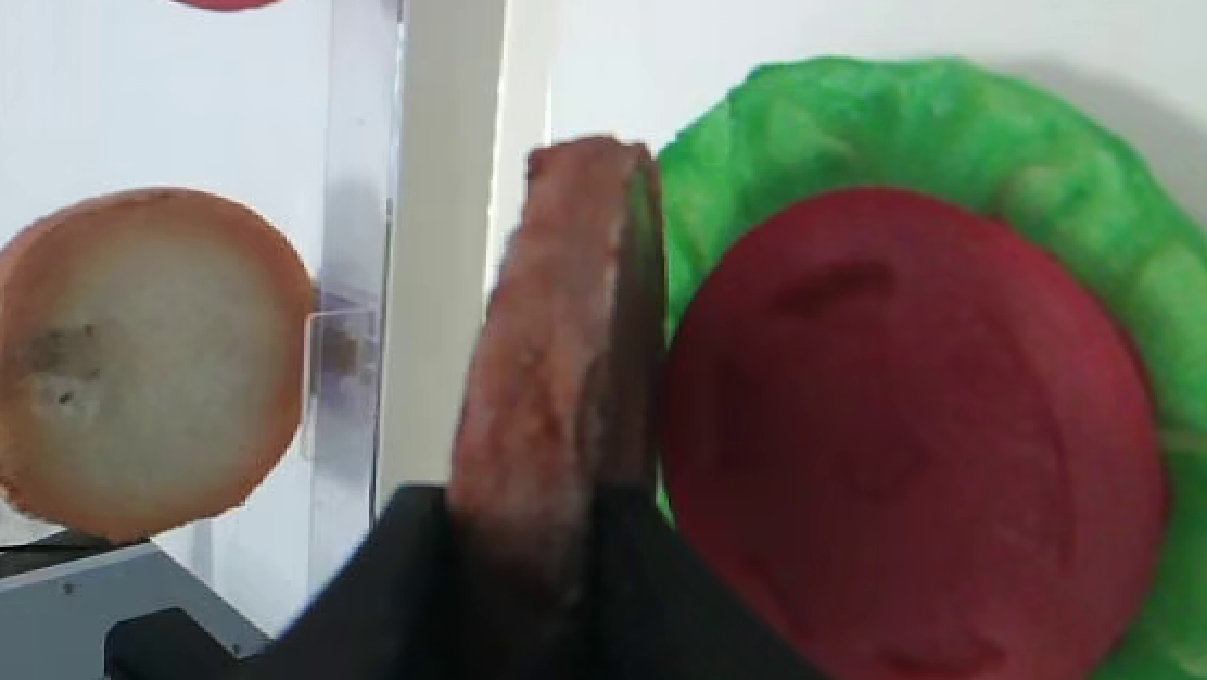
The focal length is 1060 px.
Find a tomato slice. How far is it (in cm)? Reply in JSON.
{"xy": [915, 463], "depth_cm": 15.5}
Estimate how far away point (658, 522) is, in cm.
10.7
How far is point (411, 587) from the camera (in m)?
0.093
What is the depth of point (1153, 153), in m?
0.158
